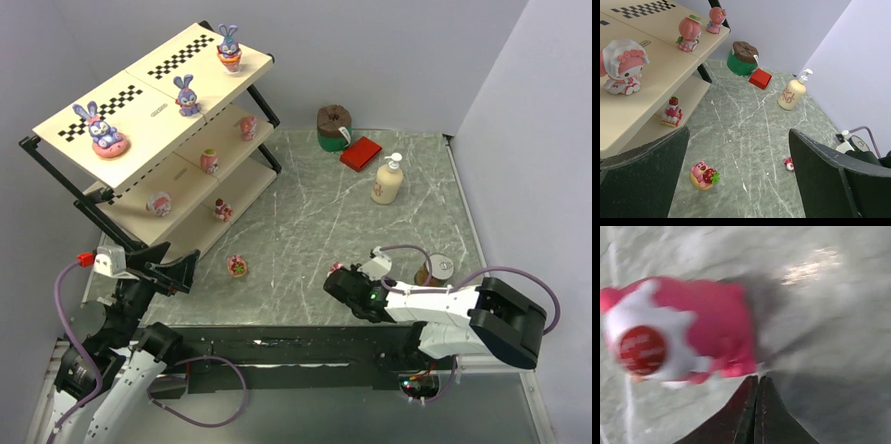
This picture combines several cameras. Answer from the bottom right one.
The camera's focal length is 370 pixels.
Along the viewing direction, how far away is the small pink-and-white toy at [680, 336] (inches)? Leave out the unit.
4
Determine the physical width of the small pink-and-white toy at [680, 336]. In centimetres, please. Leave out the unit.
3
